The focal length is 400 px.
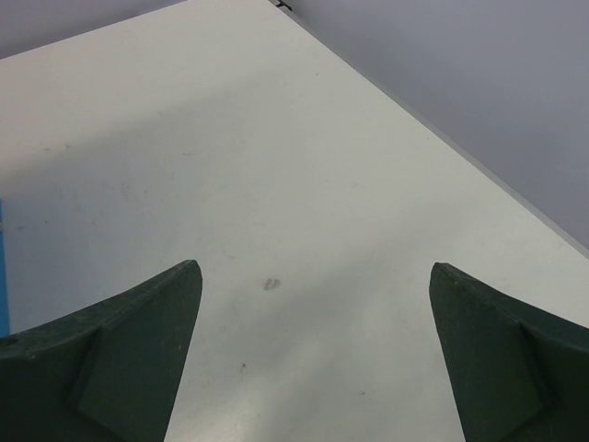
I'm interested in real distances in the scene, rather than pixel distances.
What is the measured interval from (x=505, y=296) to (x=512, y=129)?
0.860 ft

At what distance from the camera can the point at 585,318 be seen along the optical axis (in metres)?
0.226

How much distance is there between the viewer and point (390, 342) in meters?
0.230

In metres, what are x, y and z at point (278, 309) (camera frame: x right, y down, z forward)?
(-0.009, 0.055, 0.249)

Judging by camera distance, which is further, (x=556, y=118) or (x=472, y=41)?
(x=472, y=41)

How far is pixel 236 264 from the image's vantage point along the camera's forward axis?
270 millimetres

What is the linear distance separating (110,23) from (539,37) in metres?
0.447

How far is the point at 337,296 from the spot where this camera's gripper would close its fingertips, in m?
0.107

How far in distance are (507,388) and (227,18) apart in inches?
18.62

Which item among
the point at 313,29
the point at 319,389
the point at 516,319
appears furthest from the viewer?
the point at 313,29

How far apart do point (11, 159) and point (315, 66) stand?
0.912 feet

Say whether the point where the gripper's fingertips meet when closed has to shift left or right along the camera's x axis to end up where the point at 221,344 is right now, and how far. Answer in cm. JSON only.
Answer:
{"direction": "left", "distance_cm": 5.1}

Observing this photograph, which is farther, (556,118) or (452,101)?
(452,101)

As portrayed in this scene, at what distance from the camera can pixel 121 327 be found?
9.2 cm

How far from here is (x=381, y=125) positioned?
33.8 centimetres

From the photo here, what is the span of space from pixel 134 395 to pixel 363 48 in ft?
1.359

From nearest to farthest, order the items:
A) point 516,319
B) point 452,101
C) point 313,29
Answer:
point 516,319 → point 452,101 → point 313,29

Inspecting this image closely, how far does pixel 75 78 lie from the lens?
0.405 metres

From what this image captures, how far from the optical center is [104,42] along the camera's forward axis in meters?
0.441

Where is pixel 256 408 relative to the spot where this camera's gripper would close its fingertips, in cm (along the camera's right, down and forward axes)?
(-2.8, 8.3, 6.7)

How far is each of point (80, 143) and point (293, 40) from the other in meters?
0.231

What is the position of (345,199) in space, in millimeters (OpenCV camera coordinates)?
(38, -16, 295)

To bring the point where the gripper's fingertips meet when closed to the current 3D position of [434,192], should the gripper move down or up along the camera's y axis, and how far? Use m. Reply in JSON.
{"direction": "up", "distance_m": 0.039}

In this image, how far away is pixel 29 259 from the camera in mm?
285

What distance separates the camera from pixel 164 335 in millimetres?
116

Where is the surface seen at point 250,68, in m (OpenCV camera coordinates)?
(-0.042, -0.151, 0.398)

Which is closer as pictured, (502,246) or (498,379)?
(498,379)
